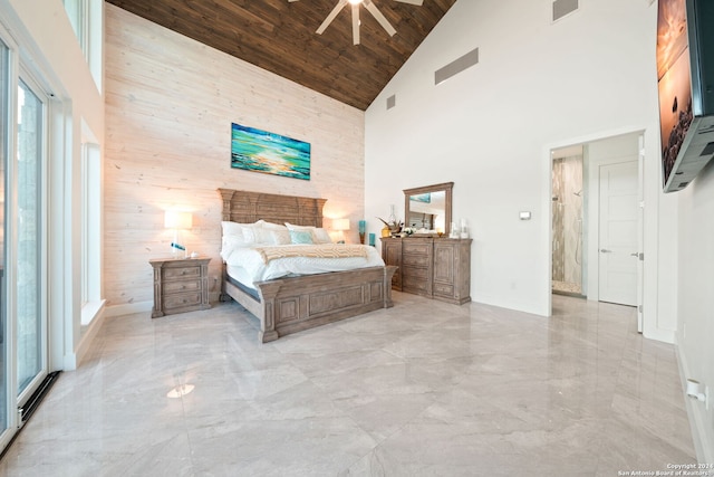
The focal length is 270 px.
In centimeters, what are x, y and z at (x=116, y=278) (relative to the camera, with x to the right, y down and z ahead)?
(-319, 53, 359)

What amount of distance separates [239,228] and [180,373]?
2.58m

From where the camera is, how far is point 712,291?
1.27 m

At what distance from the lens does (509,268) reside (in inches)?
157

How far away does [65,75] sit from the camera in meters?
2.04

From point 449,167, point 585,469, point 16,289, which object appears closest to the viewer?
point 585,469

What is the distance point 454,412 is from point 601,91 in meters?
3.91

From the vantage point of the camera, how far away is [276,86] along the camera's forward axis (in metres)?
5.08

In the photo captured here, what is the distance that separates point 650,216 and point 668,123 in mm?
2132

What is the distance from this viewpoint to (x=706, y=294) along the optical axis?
1.38 m

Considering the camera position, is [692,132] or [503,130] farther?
[503,130]

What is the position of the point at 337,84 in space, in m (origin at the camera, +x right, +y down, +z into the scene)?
(-0.41, -3.20, 5.62)

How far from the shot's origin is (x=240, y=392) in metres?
1.82

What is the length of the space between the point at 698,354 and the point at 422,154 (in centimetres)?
436

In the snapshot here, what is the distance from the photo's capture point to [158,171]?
392cm

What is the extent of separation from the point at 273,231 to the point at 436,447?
12.3 feet

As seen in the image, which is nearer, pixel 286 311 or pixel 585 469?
pixel 585 469

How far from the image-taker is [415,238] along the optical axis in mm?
4770

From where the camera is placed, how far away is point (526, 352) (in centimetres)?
246

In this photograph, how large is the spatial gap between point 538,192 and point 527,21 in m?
2.43

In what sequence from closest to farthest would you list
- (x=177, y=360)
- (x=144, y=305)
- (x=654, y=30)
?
(x=177, y=360) → (x=654, y=30) → (x=144, y=305)

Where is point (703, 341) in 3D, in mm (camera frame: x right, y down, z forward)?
(1814, 537, 1417)

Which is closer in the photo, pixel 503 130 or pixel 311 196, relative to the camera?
pixel 503 130
